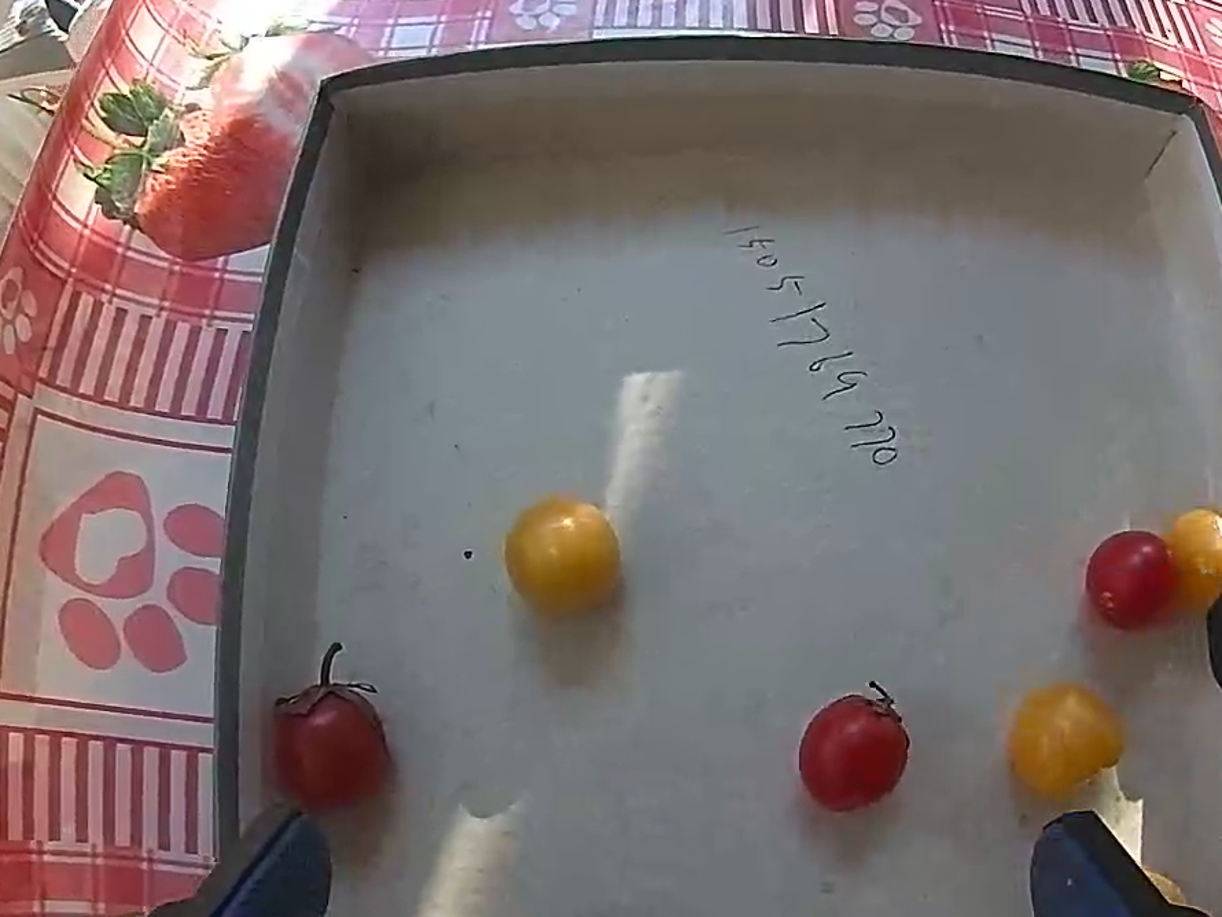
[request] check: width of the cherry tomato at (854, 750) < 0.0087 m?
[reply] No
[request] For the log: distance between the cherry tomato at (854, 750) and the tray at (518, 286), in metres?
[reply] Roughly 0.123 m in a straight line.
